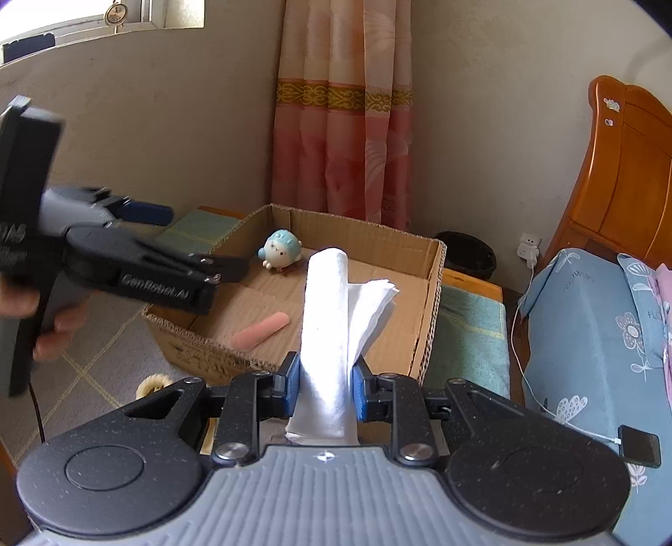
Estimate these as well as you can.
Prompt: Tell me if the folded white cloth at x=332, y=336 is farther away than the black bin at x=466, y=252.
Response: Nope.

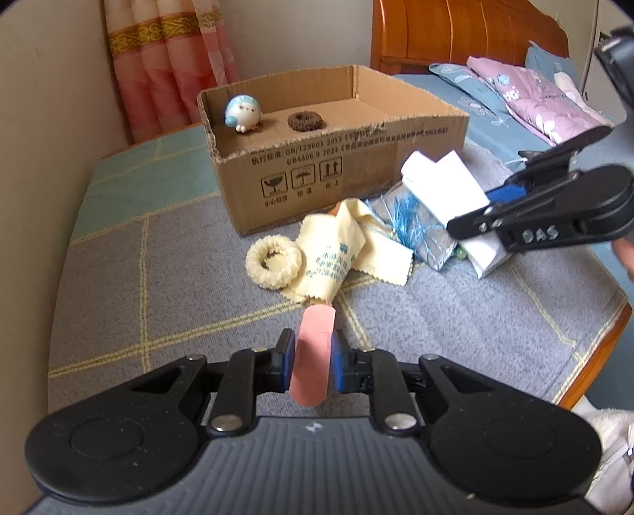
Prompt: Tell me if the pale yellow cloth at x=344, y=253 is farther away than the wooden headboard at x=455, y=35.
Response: Nope.

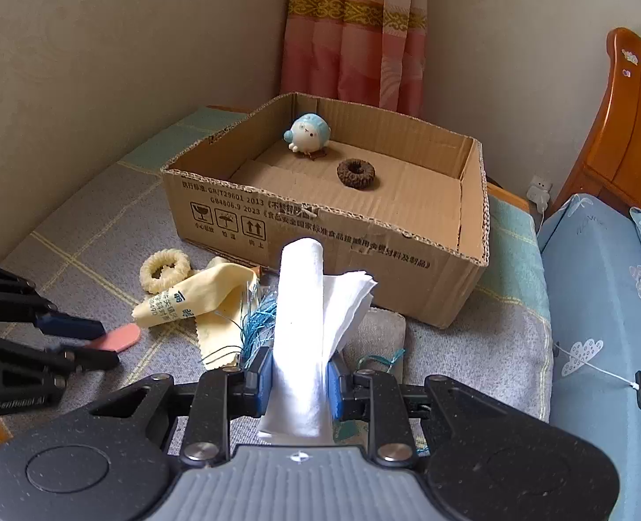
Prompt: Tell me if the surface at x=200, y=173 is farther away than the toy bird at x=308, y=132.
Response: Nope.

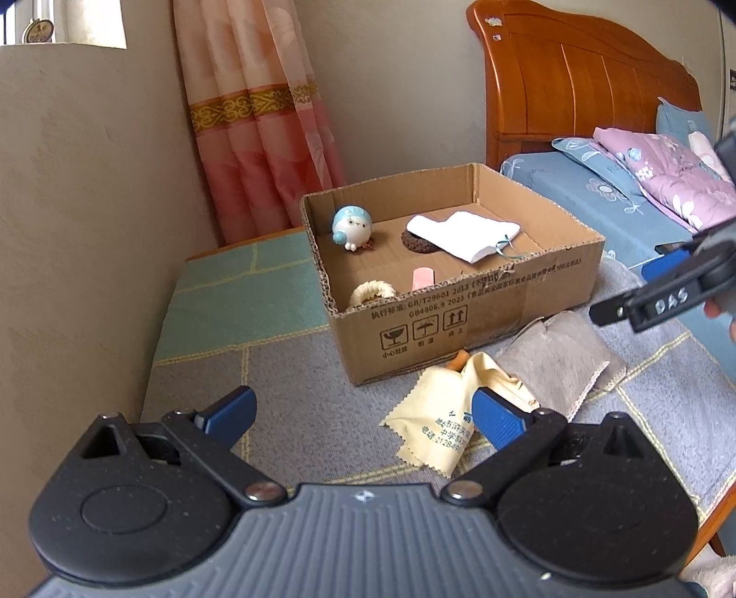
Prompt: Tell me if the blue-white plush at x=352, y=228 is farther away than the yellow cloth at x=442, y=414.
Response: Yep.

